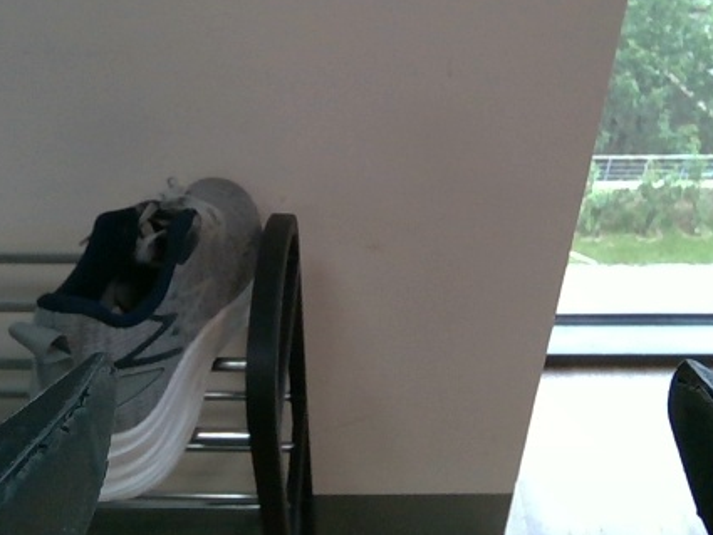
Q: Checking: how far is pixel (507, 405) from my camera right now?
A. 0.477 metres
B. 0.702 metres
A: B
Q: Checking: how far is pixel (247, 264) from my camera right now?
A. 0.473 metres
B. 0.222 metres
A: A
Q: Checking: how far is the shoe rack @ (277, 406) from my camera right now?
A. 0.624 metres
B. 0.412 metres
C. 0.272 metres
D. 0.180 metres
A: B
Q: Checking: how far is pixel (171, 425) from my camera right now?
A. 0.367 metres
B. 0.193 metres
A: A
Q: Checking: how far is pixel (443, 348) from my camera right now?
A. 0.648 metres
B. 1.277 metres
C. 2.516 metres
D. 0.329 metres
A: A
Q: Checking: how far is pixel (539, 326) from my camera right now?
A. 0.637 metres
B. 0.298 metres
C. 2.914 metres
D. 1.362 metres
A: A
